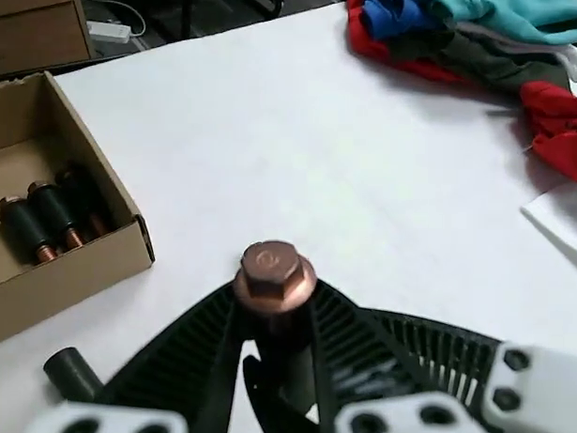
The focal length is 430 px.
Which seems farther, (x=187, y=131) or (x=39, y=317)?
(x=187, y=131)

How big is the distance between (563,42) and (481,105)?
11.2 centimetres

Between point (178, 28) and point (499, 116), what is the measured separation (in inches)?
49.15

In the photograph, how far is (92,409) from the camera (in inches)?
2.92

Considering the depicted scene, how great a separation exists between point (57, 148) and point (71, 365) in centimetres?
19.7

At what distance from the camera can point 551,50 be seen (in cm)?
44.6

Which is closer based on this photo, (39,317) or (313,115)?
(39,317)

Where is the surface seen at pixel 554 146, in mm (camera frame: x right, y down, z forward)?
(230, -61, 370)

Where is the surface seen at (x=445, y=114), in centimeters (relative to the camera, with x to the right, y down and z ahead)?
(15.5, -10.2, 42.3)

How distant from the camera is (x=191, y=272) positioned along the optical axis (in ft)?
1.012

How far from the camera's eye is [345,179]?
1.205ft

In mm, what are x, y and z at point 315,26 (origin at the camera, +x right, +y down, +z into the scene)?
(31, -215, 480)

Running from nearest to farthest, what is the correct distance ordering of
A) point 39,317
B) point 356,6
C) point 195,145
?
point 39,317, point 195,145, point 356,6

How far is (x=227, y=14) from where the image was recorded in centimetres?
147.4

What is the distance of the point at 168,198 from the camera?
340 millimetres

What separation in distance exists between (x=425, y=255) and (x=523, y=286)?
7.8cm

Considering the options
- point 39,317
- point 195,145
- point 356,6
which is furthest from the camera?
point 356,6

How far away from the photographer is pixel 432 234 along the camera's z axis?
1.131 feet

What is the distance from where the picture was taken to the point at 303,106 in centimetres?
41.3

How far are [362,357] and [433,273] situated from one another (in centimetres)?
25.4

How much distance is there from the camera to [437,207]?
0.359 metres

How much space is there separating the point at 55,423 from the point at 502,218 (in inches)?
14.32
